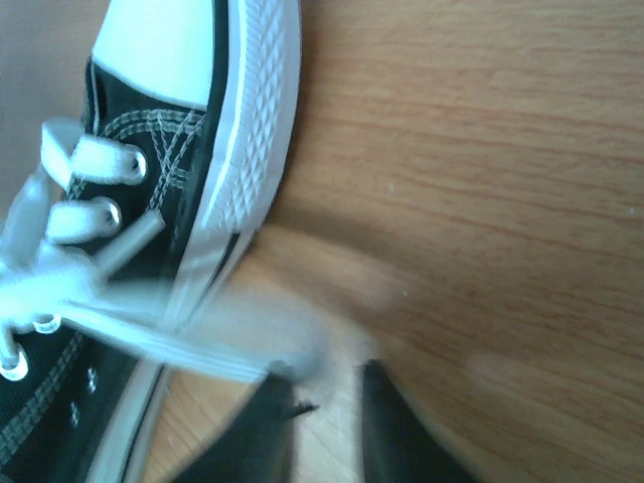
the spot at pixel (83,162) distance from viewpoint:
11 cm.
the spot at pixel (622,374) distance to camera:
8 cm.
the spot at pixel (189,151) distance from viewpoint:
11 cm.
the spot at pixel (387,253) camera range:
11 cm.
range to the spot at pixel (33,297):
11 cm.
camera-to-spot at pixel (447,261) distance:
10 cm.
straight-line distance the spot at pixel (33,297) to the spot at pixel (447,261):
11 cm.
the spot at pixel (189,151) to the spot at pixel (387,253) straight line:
6 cm.
